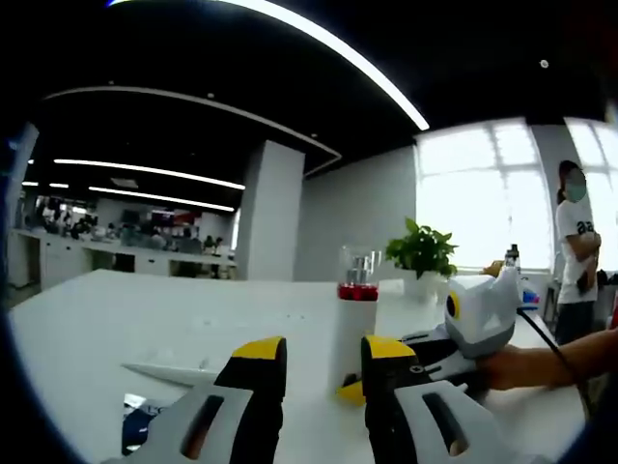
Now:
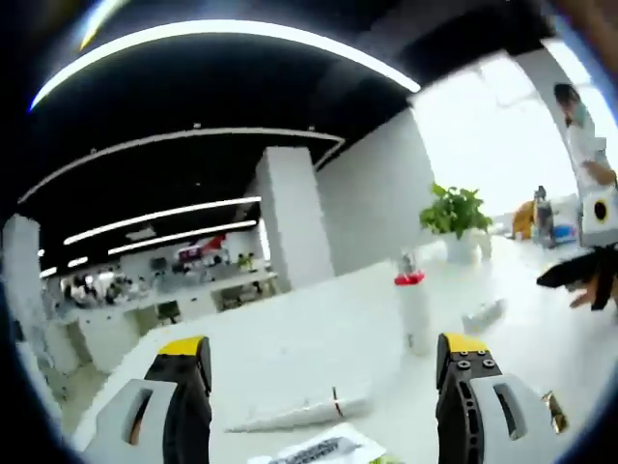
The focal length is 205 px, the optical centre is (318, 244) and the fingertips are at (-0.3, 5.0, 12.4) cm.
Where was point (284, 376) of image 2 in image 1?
[199, 341]
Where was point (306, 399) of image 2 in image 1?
[203, 362]
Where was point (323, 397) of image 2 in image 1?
[217, 367]
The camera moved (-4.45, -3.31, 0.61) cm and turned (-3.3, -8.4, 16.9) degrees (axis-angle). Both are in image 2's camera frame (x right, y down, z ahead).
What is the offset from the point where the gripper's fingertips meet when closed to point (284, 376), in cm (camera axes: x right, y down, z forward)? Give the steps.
In image 1: (199, 341)
Lens distortion: too large to triangulate
Depth by eye ≈ 28.2 cm
Right of the camera ≈ -5.6 cm
Down from the camera ≈ 21.5 cm
From the fingertips = (right, down, depth) - fingertips = (-5.6, 21.5, 28.2) - (-0.3, 5.0, 12.4) = (-5.3, 16.5, 15.8) cm
Between the fingers? no
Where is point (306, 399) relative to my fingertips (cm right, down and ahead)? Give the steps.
In image 1: (203, 362)
Lens distortion: too large to triangulate
Depth by eye ≈ 19.7 cm
Right of the camera ≈ -1.5 cm
Down from the camera ≈ 18.8 cm
From the fingertips = (right, down, depth) - fingertips = (-1.5, 18.8, 19.7) - (-0.3, 5.0, 12.4) = (-1.2, 13.8, 7.3) cm
Between the fingers? no
